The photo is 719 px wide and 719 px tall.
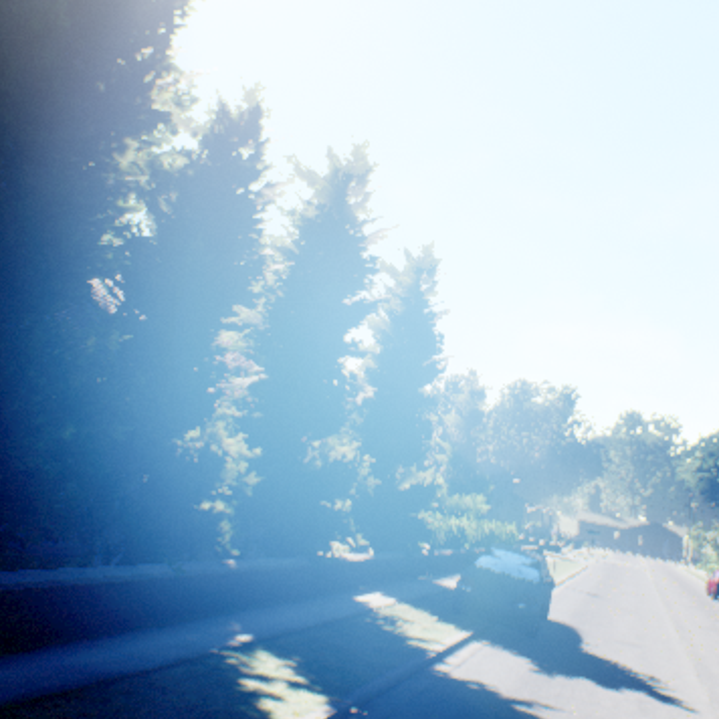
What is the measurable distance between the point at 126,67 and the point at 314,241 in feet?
24.5

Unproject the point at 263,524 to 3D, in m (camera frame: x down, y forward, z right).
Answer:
(3.33, 14.23, -1.90)

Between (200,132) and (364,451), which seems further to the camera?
(364,451)

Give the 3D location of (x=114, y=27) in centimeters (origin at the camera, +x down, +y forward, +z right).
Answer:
(-417, 810, -303)

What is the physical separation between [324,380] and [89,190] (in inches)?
325

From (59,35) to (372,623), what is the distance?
10.7m

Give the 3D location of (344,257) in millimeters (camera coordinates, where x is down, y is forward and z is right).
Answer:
(-2591, 16012, -318)

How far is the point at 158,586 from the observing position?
10.0m

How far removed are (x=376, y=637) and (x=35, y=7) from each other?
10.4 meters

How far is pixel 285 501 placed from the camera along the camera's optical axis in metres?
14.8

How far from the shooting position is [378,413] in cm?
2109

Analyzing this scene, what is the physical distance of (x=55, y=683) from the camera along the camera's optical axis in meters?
7.07

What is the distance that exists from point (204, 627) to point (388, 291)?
14.1 metres

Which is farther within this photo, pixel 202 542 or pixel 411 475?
pixel 411 475

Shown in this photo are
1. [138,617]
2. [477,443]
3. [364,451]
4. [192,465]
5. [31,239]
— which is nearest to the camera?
[31,239]

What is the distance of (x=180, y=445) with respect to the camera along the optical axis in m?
12.1

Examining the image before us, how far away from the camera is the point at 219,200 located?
11.7 m

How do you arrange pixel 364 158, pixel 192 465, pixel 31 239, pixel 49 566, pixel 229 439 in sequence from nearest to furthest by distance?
pixel 31 239, pixel 192 465, pixel 229 439, pixel 49 566, pixel 364 158

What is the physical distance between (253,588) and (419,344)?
1135 cm

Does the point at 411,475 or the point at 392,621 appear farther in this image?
the point at 411,475

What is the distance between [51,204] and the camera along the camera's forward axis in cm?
749

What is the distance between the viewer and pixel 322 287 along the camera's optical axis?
49.2 feet

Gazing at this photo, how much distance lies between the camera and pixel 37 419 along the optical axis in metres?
8.62
